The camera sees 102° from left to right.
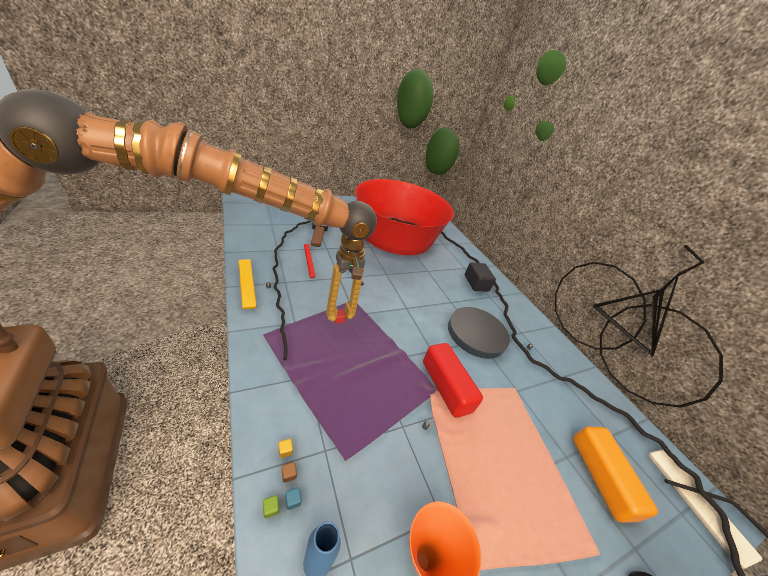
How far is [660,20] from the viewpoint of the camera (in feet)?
6.155

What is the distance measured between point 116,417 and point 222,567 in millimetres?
771

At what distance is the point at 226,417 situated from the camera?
5.069 feet

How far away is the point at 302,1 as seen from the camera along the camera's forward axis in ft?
7.178

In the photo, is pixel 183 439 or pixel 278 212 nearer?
pixel 183 439

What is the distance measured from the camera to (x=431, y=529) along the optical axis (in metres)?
0.684

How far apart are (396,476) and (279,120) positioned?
2785 millimetres

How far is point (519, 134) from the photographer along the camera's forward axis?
2861 millimetres

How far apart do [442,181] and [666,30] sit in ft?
6.797

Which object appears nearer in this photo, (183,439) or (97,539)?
(97,539)

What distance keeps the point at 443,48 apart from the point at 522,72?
74.4cm

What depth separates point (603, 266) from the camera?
2298 millimetres

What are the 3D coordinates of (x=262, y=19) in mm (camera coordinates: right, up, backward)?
(-856, 1891, -2173)

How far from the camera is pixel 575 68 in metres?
2.354

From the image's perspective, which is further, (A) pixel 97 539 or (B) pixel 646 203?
(B) pixel 646 203

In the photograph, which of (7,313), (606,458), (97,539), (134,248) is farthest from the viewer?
(134,248)

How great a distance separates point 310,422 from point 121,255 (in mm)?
2253

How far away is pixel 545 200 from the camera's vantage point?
268.1 cm

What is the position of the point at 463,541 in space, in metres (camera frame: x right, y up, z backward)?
(0.166, -0.530, -0.645)

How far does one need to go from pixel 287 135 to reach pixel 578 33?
2409 mm

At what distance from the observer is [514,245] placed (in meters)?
3.027

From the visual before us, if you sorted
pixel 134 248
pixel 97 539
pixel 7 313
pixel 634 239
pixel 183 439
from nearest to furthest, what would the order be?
pixel 97 539
pixel 183 439
pixel 7 313
pixel 634 239
pixel 134 248

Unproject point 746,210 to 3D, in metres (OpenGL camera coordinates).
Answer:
(1.913, 0.409, -1.628)
